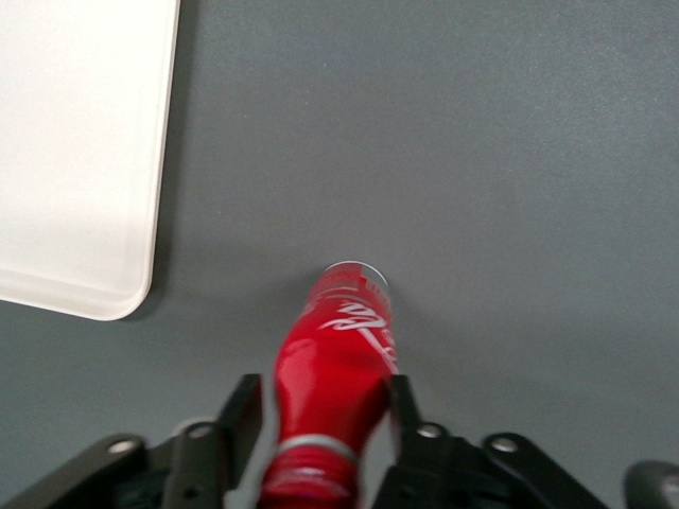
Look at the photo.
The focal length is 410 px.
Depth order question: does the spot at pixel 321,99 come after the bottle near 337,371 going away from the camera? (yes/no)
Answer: yes
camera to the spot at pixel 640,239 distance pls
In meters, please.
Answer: The depth is 0.263 meters.
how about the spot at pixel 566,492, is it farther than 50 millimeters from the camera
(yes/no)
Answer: yes
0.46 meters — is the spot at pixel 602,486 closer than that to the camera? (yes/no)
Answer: yes
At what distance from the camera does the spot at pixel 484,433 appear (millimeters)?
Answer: Estimated at 297 millimeters.
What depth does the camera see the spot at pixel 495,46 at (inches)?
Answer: Close to 9.6 inches.
